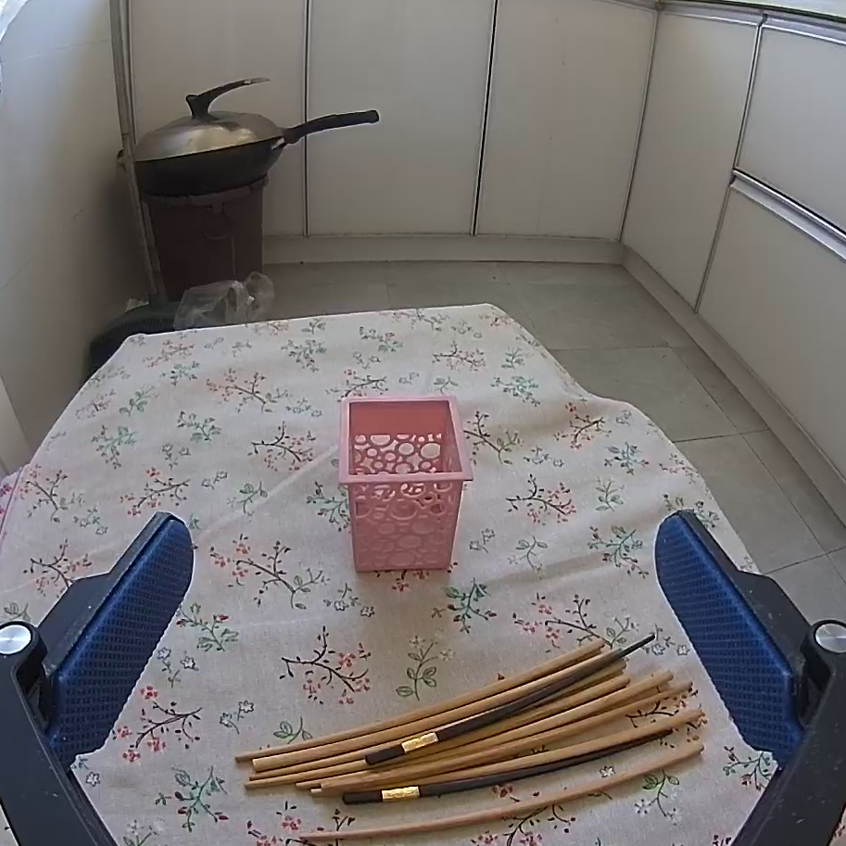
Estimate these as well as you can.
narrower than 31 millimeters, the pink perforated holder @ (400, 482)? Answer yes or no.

no

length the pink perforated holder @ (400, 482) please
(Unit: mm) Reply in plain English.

Probably 121 millimeters.

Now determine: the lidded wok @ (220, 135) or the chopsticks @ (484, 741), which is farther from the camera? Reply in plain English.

The more distant is the lidded wok.

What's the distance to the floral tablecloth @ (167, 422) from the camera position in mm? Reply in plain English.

488 millimeters or so.

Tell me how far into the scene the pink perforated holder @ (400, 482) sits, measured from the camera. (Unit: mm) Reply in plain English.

325 millimeters from the camera.

